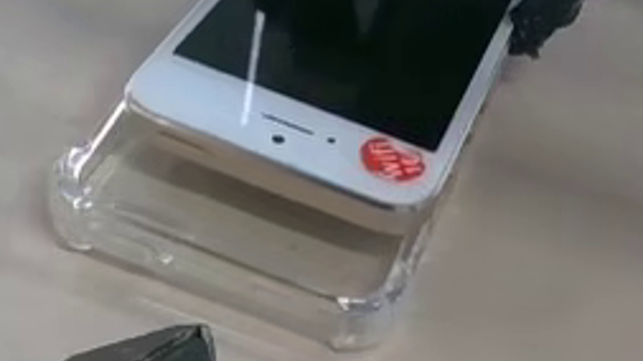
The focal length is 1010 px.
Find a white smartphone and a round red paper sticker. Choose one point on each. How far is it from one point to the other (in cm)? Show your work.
White smartphone: at (339, 62), depth ~ 18.5 cm
Round red paper sticker: at (395, 163), depth ~ 17.2 cm
Offset across the image ~ 2.4 cm
Depth offset = 18.5 - 17.2 = 1.3 cm
Distance = sqrt(offset across the image**2 + depth offset**2) = sqrt(2.4**2 + 1.3**2) = 2.7 cm
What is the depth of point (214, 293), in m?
0.155
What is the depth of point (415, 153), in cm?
17.4
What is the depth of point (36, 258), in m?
0.149
